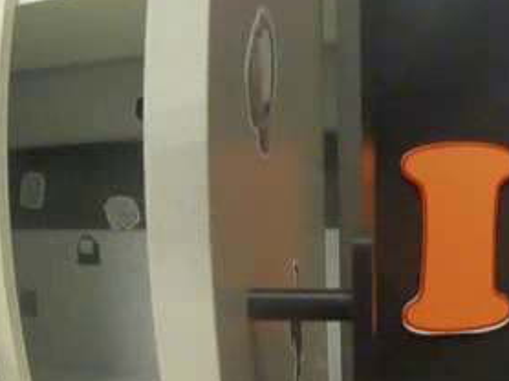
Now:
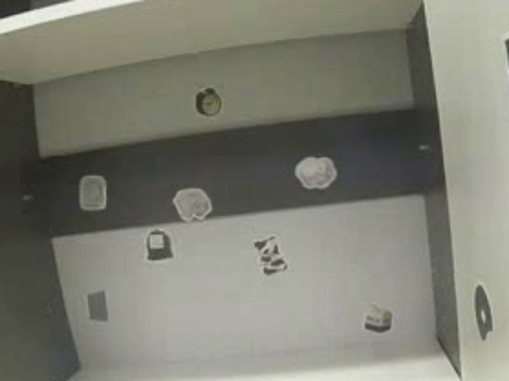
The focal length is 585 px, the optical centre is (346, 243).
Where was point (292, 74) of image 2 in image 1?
hidden
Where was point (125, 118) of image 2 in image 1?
[71, 118]
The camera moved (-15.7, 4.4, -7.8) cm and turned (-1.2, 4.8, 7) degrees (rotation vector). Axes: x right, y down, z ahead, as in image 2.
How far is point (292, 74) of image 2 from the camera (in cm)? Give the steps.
Match in image 1: hidden, so can't triangulate
Estimated depth ≈ 80.7 cm
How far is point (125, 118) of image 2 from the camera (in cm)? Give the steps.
Match in image 1: (71, 118)
Lens distortion: too large to triangulate
Estimated depth ≈ 80.5 cm
